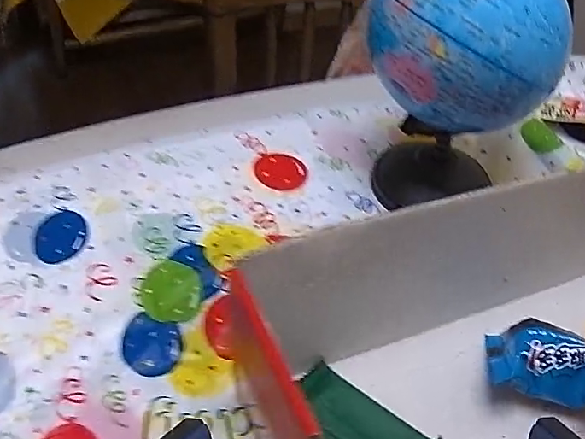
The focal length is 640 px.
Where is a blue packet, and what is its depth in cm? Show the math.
Location: (541, 361)
Opposite edges: (537, 403), (556, 326)
Size in the image = √((556 - 537)² + (403 - 326)²) = 79 px
Actual size ≈ 4.7 cm
Depth = focal length × actual size / size in the image = 640 × 4.7 / 79 = 38.1 cm
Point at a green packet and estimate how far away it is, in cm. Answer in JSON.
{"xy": [370, 434], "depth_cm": 34.5}
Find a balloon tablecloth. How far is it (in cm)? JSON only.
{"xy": [54, 237], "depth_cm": 42.1}
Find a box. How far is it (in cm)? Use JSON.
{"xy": [447, 237], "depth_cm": 35.1}
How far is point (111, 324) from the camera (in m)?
0.380
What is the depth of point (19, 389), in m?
0.338
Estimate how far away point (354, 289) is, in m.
0.343
